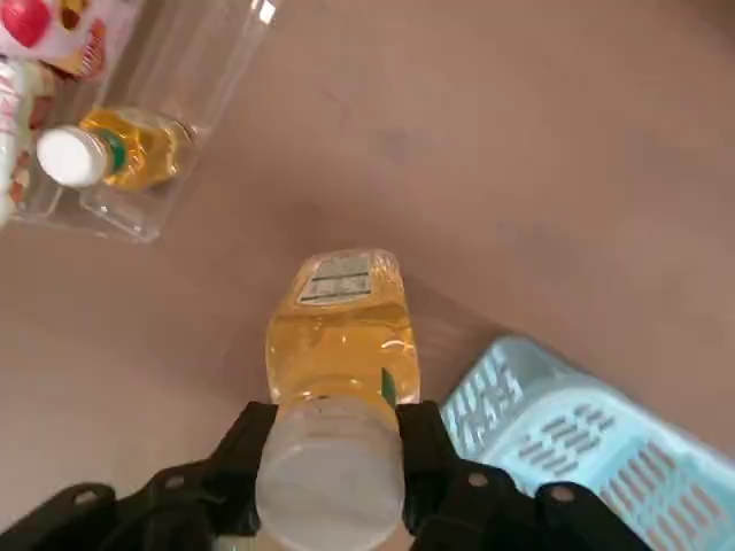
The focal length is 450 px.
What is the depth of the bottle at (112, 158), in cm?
39.2
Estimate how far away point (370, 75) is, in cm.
45.4
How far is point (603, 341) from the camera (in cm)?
56.3
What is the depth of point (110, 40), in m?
0.366
